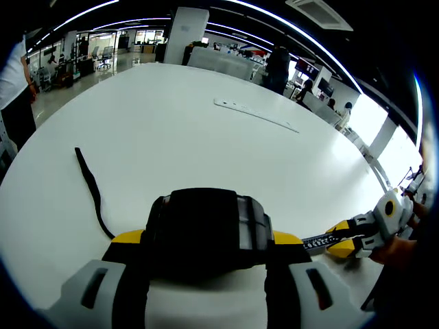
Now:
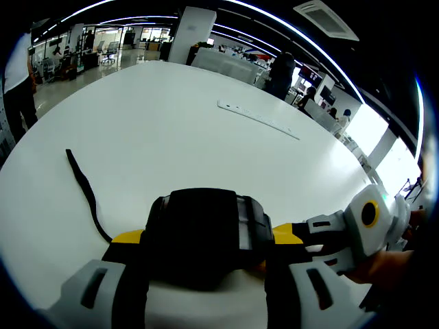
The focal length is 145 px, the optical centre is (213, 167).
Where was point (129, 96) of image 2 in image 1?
[127, 100]
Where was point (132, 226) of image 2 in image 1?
[133, 225]
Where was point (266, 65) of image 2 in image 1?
[262, 60]
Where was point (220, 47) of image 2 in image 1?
[215, 45]
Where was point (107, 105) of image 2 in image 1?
[105, 110]
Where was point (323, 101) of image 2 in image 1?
[321, 93]
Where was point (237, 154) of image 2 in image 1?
[237, 151]
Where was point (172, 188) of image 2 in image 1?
[173, 188]
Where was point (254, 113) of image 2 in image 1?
[252, 109]
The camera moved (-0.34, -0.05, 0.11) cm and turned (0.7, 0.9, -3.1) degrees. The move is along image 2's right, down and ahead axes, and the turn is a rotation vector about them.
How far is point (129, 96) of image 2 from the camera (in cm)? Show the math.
Match in image 1: (127, 100)
Lens distortion: too large to triangulate
Estimated depth ≈ 27.7 cm
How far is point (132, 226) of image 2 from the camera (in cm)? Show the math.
Match in image 1: (133, 225)
Lens distortion: too large to triangulate
Estimated depth ≈ 11.6 cm
